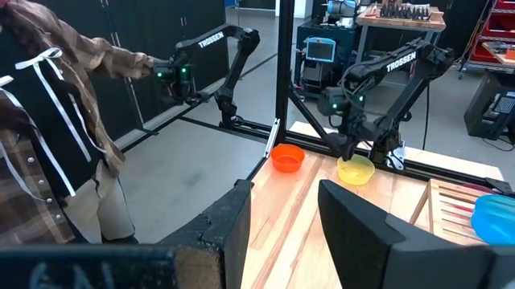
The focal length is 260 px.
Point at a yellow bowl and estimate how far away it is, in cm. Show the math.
Pixel: (354, 170)
Edge pixels: (336, 170), (374, 170)
Apparent size = 374 - 336 = 38 px
Physical size: about 12.1 cm
Depth = focal length * physical size / apparent size = 260 * 12.1 / 38 = 82.8 cm
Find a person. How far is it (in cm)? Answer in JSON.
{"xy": [56, 120], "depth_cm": 47.9}
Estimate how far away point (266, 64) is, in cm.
405.7
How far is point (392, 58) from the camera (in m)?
0.675
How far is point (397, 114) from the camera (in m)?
0.770
